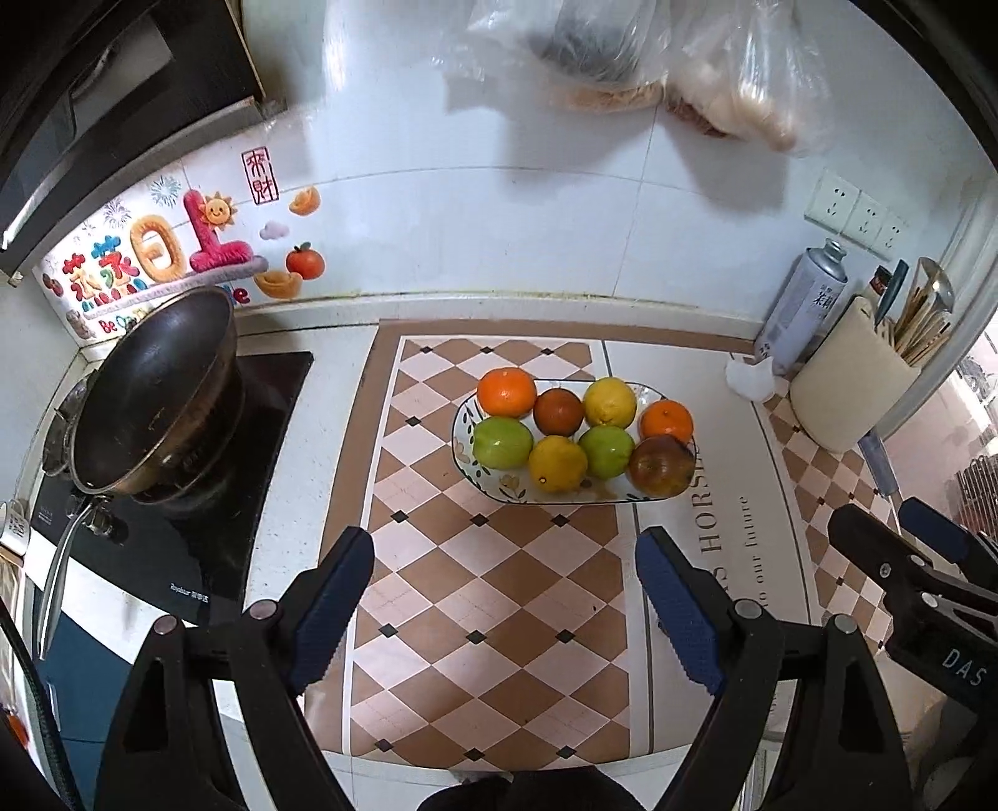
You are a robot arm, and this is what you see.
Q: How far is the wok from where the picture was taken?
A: It's 390 millimeters away.
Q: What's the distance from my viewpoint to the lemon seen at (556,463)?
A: Maybe 358 millimeters.
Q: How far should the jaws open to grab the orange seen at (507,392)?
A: Somewhere near 63 millimeters.
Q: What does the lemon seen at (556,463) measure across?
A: I'd estimate 56 millimeters.
